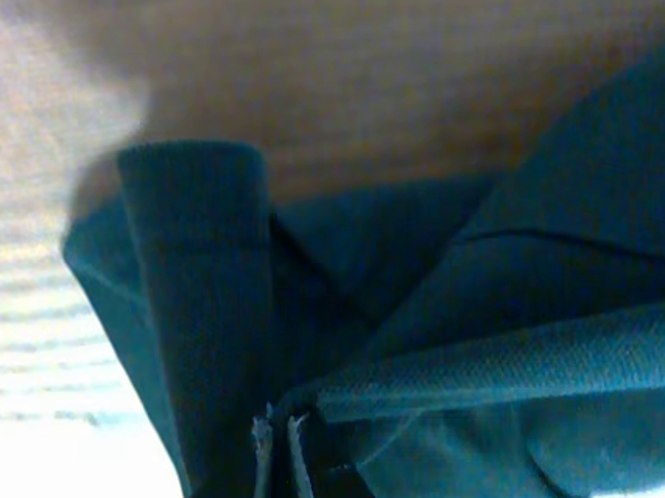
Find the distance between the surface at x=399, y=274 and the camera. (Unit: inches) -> About 6.9in
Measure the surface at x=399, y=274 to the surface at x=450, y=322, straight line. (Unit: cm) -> About 2.3cm
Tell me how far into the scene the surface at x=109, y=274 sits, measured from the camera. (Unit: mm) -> About 159mm
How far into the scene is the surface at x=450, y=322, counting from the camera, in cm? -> About 16.3cm
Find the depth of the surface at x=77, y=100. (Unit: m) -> About 0.145m
